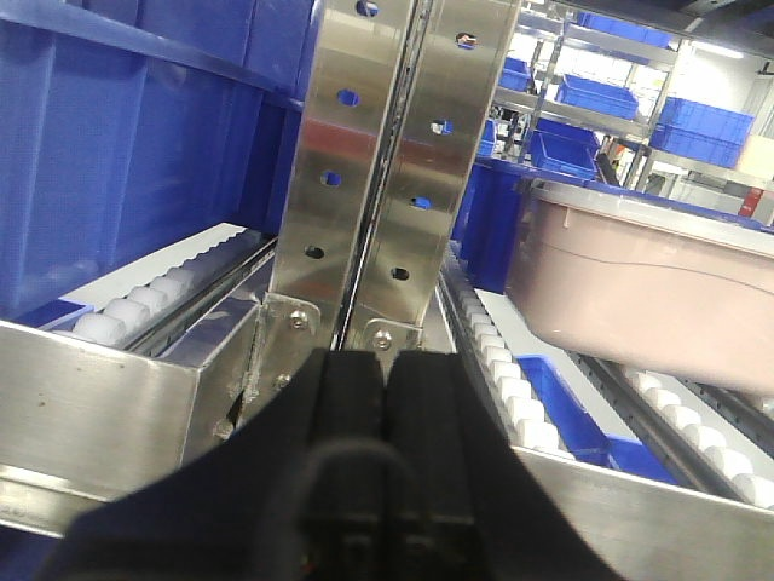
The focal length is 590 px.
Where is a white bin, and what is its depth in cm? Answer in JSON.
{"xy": [652, 280], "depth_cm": 53.2}
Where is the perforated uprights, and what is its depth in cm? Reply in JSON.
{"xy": [363, 183], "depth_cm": 36.9}
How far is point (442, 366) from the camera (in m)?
0.11
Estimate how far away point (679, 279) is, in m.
0.53
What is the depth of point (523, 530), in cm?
6.6
